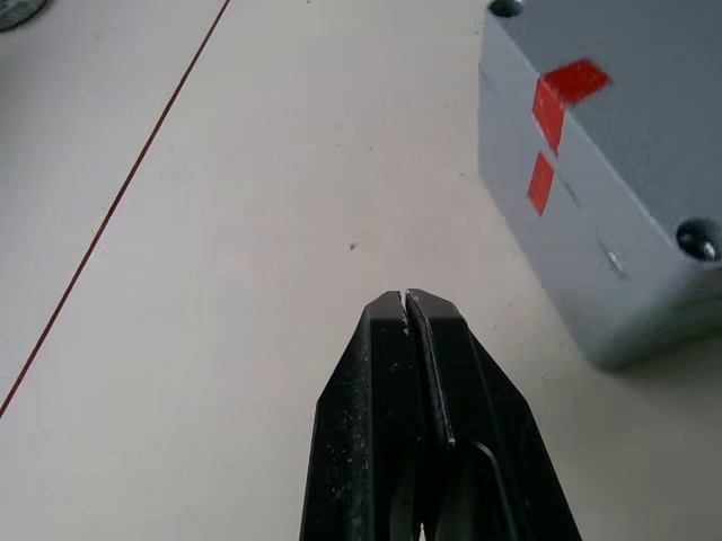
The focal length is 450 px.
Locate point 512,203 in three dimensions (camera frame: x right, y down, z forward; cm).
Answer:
(4.4, -1.9, 13.0)

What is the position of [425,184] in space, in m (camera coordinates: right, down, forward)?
(0.022, -0.030, 0.154)

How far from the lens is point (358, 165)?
0.163m

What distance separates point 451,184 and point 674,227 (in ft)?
0.273

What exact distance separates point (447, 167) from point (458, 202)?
0.015 m

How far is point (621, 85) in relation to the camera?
0.084 m

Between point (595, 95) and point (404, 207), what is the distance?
74 mm

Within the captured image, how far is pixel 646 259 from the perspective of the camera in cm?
8.1

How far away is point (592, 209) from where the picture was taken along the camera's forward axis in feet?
0.303

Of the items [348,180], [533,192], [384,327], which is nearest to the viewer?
[384,327]

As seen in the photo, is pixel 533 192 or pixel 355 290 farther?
pixel 355 290

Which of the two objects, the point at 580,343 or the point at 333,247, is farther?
the point at 333,247

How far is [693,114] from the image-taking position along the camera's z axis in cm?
8.6

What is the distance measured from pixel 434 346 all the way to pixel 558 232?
56 mm

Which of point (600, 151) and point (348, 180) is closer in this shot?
point (600, 151)

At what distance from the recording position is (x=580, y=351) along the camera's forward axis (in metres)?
0.119

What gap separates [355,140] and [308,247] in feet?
0.158

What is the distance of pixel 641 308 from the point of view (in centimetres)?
8.0

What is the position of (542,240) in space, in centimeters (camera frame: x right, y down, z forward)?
(4.8, -0.8, 11.8)

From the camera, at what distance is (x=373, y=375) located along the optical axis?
0.065 metres

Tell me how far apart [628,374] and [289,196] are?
0.120 m

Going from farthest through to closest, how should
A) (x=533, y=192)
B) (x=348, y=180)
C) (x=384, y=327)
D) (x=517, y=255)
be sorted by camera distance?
(x=348, y=180), (x=517, y=255), (x=533, y=192), (x=384, y=327)

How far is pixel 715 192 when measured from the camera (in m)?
0.075
